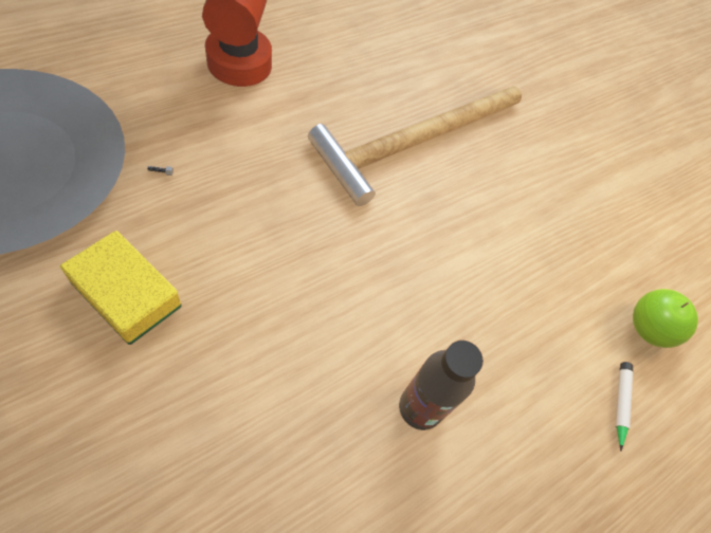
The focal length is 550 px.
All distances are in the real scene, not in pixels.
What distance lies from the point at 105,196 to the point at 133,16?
303 millimetres

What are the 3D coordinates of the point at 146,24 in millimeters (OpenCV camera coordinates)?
(-273, -317, 746)

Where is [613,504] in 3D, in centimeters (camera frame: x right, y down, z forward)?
(24.9, 23.0, 52.0)

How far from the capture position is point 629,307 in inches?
24.94

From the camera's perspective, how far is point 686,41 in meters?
0.91

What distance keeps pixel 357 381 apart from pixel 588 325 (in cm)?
27.5

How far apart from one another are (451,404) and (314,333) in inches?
6.75

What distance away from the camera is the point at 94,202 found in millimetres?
587

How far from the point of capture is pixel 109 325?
544mm

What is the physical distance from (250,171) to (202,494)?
35.0cm

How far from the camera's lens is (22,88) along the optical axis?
2.138 feet

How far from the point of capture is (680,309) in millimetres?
568

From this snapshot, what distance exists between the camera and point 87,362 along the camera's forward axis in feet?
1.72

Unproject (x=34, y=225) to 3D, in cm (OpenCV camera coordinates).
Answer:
(-31.7, -4.0, 57.1)

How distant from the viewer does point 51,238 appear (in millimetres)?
561

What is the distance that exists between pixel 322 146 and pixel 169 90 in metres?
0.21

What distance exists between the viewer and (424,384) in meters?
0.45
